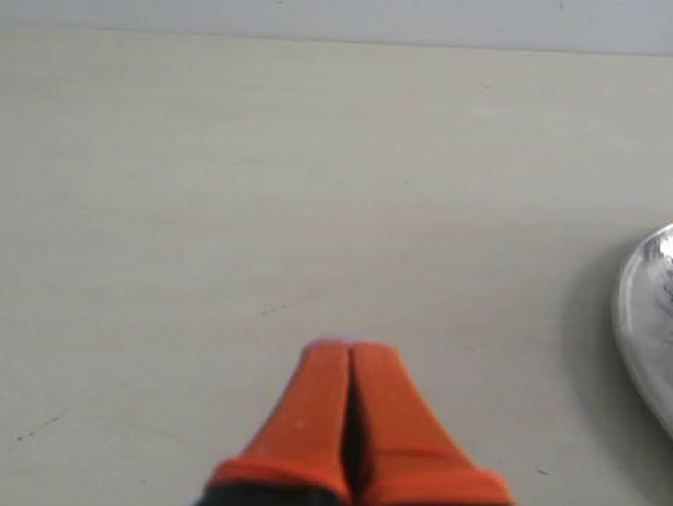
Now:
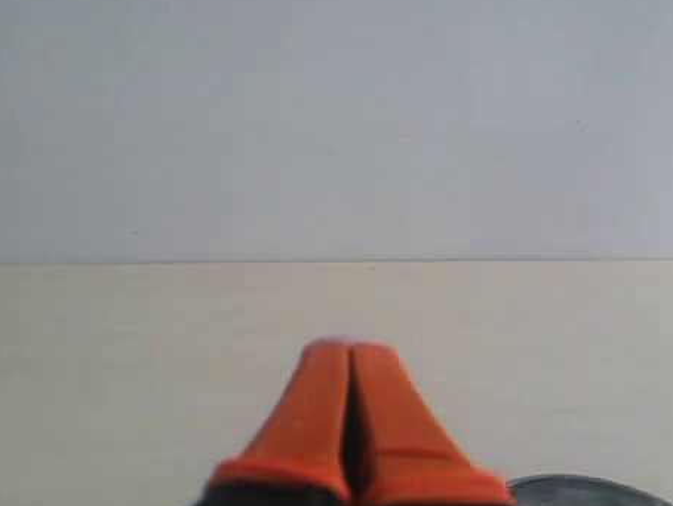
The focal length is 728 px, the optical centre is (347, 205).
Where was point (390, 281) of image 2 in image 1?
[554, 66]
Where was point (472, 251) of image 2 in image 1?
[647, 45]
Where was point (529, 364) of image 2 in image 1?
out of view
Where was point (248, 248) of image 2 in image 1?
[399, 27]
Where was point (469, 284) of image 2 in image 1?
[645, 72]
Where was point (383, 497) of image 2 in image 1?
on the gripper
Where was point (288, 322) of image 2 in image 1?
[444, 89]
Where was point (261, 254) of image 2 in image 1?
[413, 35]
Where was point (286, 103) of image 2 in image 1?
out of view
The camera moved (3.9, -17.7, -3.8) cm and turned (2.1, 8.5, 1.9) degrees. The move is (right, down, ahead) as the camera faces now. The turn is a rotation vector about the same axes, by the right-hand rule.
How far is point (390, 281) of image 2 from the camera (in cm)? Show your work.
Match in image 1: (554, 66)
Lens distortion: small
Without the rotation = (554, 66) rotated by (-2.1, -8.5, -1.9) degrees = (436, 92)
Shift in y = 92 - 281 = -189 px
Pixels from centre = 92 - 205 = -113 px
Depth = (focal length × move down - pixels from centre × move ahead) / shift = (728 × (-17.7) - (-113) × (-3.8)) / (-189) = (-12885.6 - 429.4) / (-189) = -13315 / (-189) = 70.4 cm
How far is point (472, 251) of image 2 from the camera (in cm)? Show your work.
Match in image 1: (647, 45)
Lens distortion: small
Without the rotation = (647, 45) rotated by (-2.1, -8.5, -1.9) degrees = (521, 72)
Shift in y = 72 - 251 = -179 px
Pixels from centre = 72 - 205 = -133 px
Depth = (focal length × move down - pixels from centre × move ahead) / shift = (728 × (-17.7) - (-133) × (-3.8)) / (-179) = (-12885.6 - 505.4) / (-179) = -13391 / (-179) = 74.8 cm
